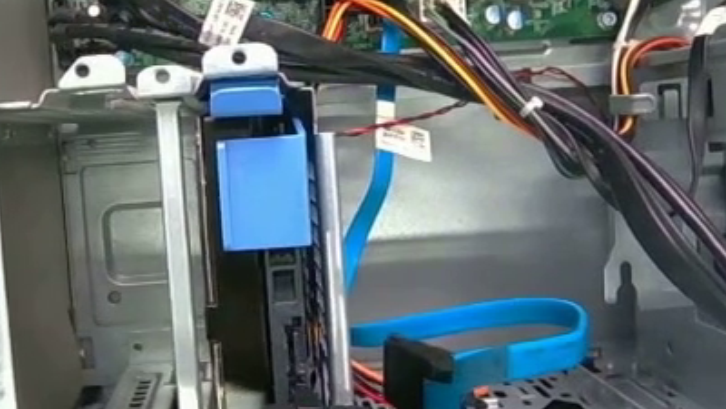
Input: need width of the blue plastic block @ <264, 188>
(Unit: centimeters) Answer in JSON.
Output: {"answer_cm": 2.0}
